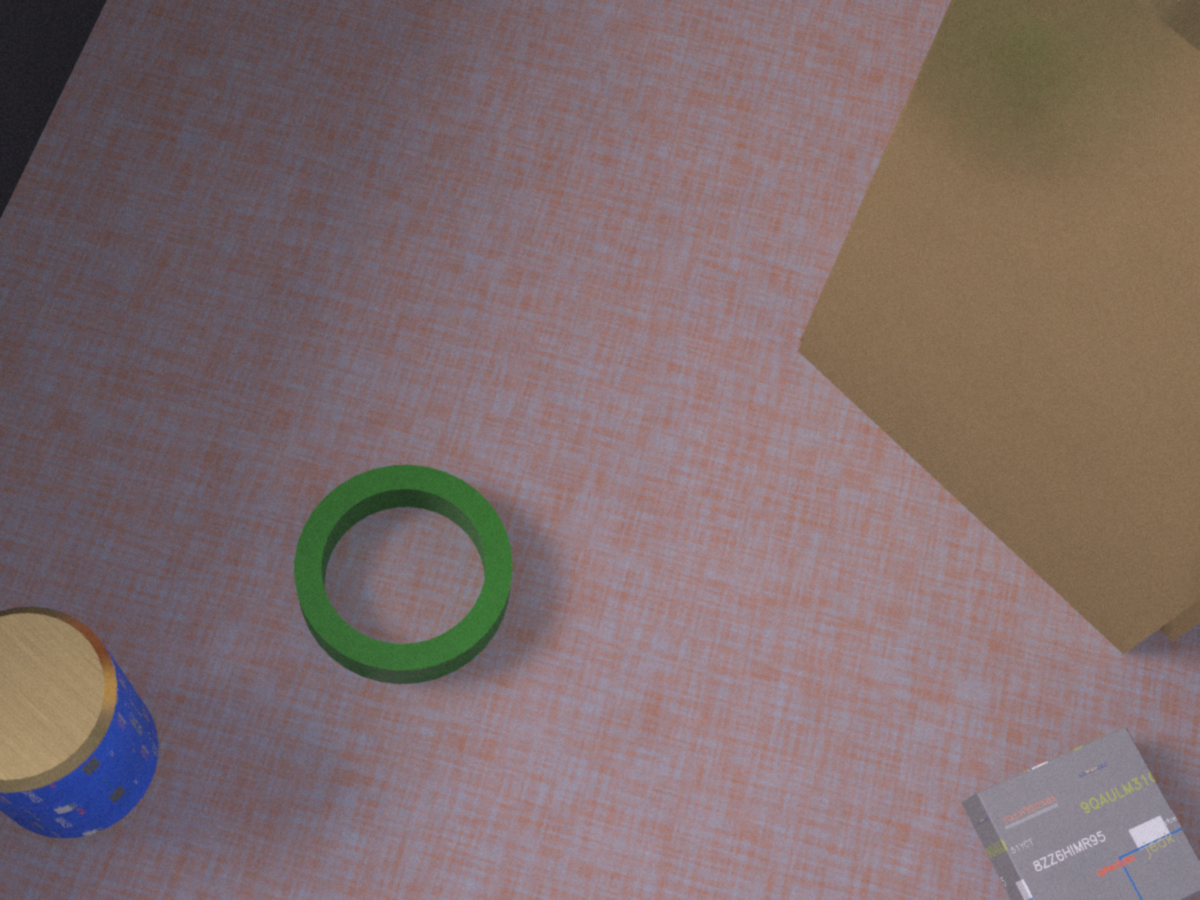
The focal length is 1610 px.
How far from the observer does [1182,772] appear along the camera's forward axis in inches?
30.26

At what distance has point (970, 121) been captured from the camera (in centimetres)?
61.8

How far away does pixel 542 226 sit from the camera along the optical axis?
85.6cm

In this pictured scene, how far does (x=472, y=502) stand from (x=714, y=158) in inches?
9.87

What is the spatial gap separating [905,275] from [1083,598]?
19.1 centimetres

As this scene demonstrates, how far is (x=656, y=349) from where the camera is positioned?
833mm

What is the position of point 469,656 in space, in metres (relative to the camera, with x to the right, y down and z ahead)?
(-0.061, 0.096, 0.750)

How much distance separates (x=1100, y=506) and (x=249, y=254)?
1.439ft

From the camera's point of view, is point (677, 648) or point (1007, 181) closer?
point (1007, 181)

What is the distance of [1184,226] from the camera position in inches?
22.37

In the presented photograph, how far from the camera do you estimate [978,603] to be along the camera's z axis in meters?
0.793

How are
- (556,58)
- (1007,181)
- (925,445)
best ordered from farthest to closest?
(556,58) → (925,445) → (1007,181)

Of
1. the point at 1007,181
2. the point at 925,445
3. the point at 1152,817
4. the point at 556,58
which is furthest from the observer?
the point at 556,58

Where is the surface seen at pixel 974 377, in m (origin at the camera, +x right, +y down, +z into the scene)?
(0.170, -0.033, 0.731)

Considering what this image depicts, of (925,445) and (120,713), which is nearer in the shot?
(120,713)

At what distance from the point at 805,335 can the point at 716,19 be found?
21.4cm

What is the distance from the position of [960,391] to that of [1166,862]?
23.1cm

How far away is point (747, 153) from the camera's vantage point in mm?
885

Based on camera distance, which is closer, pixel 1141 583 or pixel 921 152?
pixel 921 152

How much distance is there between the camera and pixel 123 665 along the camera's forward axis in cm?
74.4

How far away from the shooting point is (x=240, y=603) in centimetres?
76.0

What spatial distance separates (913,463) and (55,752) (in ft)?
1.423

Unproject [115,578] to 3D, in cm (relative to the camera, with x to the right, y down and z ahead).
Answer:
(-22.8, 6.0, 75.9)
